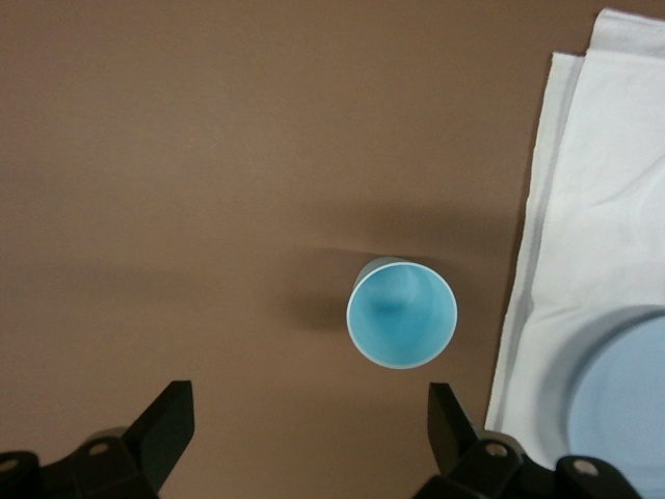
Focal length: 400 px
Prompt: Next, the distance between the blue cup at (402,316) and the blue plate at (622,404).
Response: 22.5 centimetres.

Prompt: Measure pixel (57,331) to pixel (579,19), straight line.
Response: 52.4 centimetres.

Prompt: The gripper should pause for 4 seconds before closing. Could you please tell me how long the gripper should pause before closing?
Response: 4 seconds

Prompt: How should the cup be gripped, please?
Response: Gently, by its sides, keeping it upright.

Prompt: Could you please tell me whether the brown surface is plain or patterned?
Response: It looks plain.

Prompt: How far is the blue plate at (622,404) from where the picture was taken?
Response: 37.2 centimetres.

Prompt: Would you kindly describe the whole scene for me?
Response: A cup with a light blue interior stands on a plain brown surface, seen from above. To the right lies a folded white cloth with a pale blue, round plate-like item on it, partly out of view. Two black gripper fingers reach in from the bottom edge.

